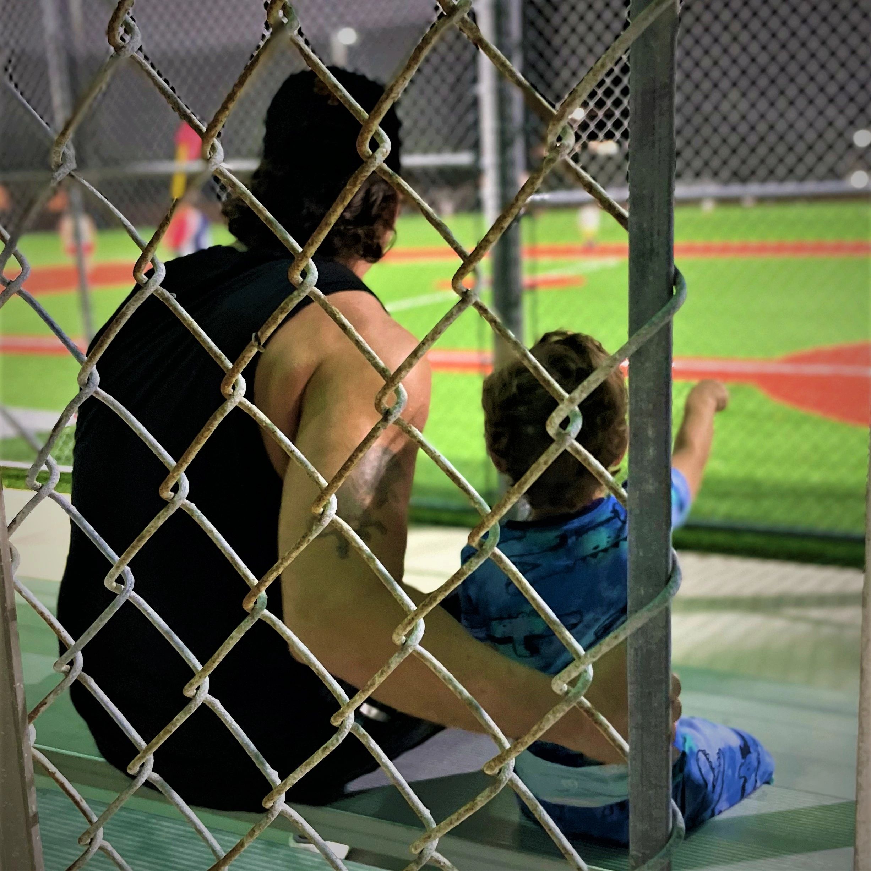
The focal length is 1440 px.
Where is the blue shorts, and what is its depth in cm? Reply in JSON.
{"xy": [693, 781], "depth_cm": 164.8}
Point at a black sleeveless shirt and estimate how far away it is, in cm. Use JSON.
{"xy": [184, 547], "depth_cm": 163.8}
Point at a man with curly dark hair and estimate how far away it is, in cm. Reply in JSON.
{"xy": [273, 498], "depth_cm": 162.1}
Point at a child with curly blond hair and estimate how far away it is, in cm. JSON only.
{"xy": [591, 584], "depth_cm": 162.3}
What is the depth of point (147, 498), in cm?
164.2
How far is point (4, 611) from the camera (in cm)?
148.6
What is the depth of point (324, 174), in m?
1.683
